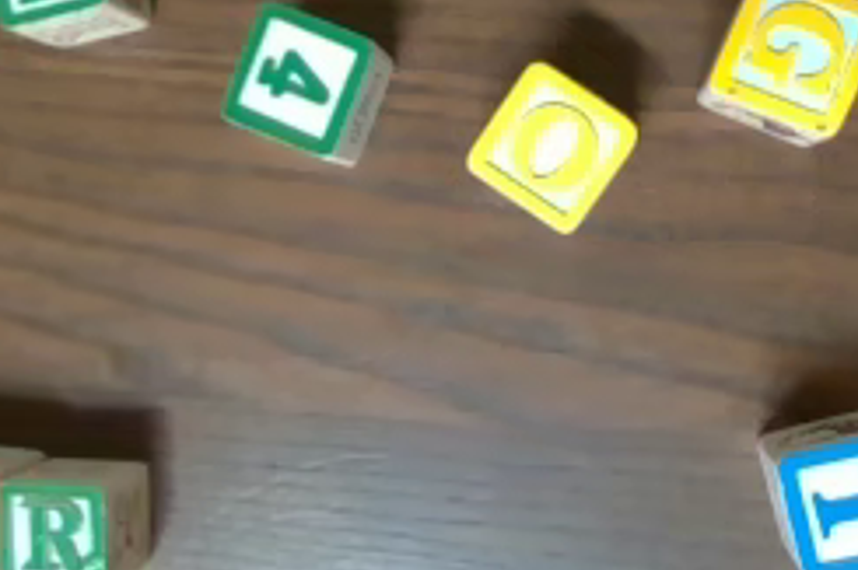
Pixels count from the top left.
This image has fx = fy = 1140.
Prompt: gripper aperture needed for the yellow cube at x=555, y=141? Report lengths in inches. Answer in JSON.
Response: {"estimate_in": 1.2}

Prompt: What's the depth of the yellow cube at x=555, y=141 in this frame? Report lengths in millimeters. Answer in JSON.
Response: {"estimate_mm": 259}

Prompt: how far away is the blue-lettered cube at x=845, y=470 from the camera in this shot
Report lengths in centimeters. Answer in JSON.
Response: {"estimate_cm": 25.1}

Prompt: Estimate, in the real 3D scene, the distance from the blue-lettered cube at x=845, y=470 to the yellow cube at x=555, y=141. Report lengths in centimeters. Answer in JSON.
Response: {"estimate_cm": 9.8}

